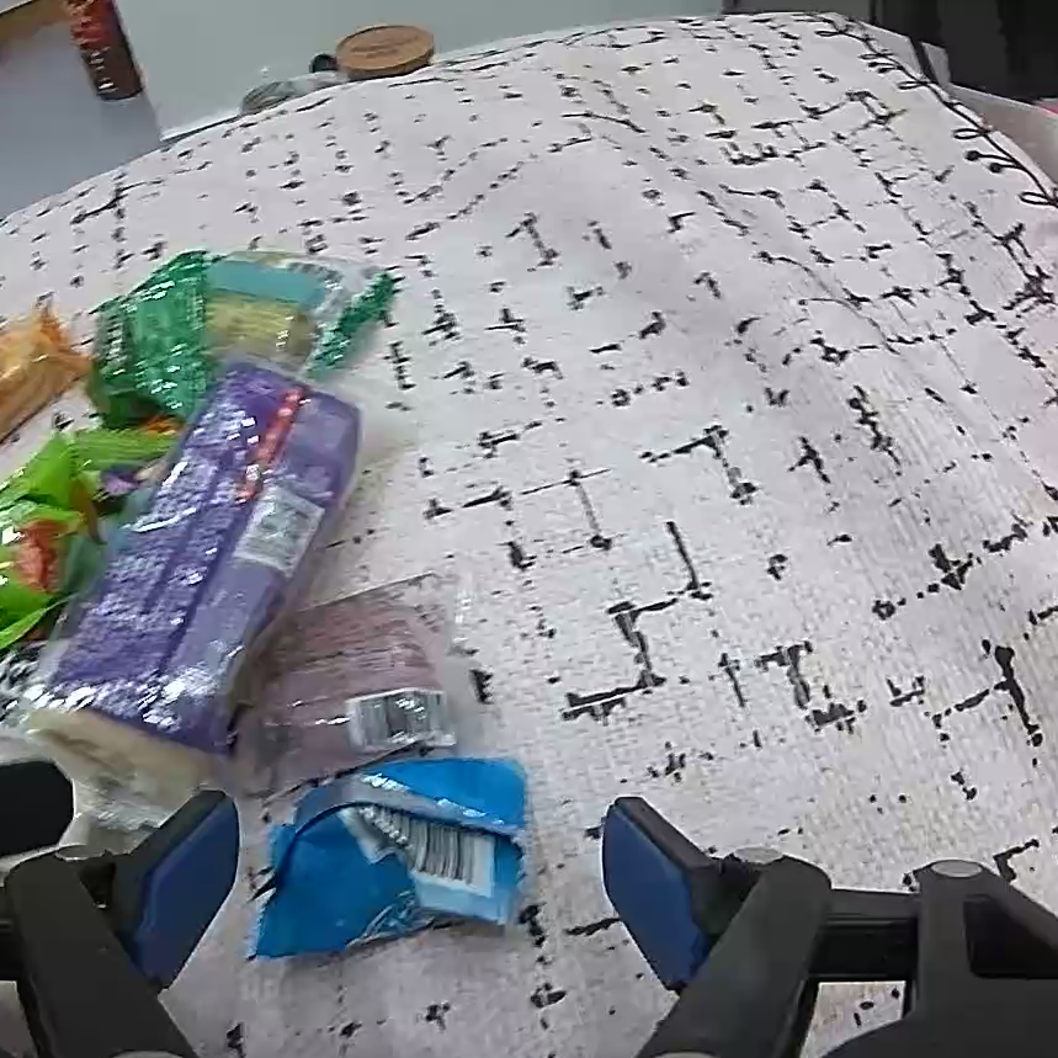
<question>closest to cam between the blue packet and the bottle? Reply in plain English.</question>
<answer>Of the blue packet and the bottle, the camera is closer to the blue packet.</answer>
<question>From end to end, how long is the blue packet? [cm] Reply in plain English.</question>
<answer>The span of the blue packet along its longest direction is 5.0cm.</answer>
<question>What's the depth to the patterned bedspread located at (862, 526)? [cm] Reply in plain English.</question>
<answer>The patterned bedspread lies at roughly 20.4cm from the camera.</answer>
